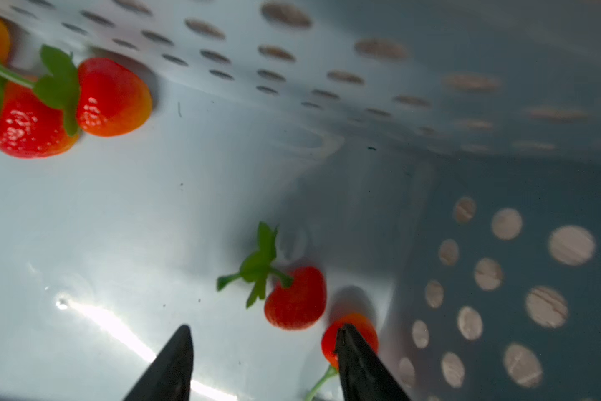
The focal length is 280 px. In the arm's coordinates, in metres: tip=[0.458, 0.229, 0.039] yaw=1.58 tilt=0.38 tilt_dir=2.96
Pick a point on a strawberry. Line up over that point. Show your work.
Strawberry: at (295, 305)
Going straight down, the gripper lands at: (267, 309)
Error right in the picture ≈ 0.011 m
Error up in the picture ≈ 0.002 m
Picture right, in the arm's axes = (cos(yaw), sin(yaw)) = (cos(1.58), sin(1.58)) = (-0.009, 1.000)
Picture up, in the arm's axes = (-sin(yaw), cos(yaw)) = (-1.000, -0.009)
Move = error right · picture right + error up · picture up = 0.011 · (-0.009, 1.000) + 0.002 · (-1.000, -0.009) = (-0.002, 0.011) m
New position = tip + move = (0.458, 0.229) + (-0.002, 0.011) = (0.456, 0.240) m
Distance to move = √((-0.002)² + 0.011²) = 0.011 m
Lined up to begin with (within 0.02 m)? 0.011 < 0.02, so yes
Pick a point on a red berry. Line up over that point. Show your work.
Red berry: at (28, 134)
Going straight down, the gripper lands at: (267, 309)
Error right in the picture ≈ -0.080 m
Error up in the picture ≈ 0.065 m
Picture right, in the arm's axes = (cos(yaw), sin(yaw)) = (cos(1.58), sin(1.58)) = (-0.009, 1.000)
Picture up, in the arm's axes = (-sin(yaw), cos(yaw)) = (-1.000, -0.009)
Move = error right · picture right + error up · picture up = -0.080 · (-0.009, 1.000) + 0.065 · (-1.000, -0.009) = (-0.064, -0.081) m
New position = tip + move = (0.458, 0.229) + (-0.064, -0.081) = (0.394, 0.148) m
Distance to move = √((-0.064)² + (-0.081)²) = 0.103 m
Lined up to begin with (within 0.02 m)? 0.103 ≥ 0.02, so no
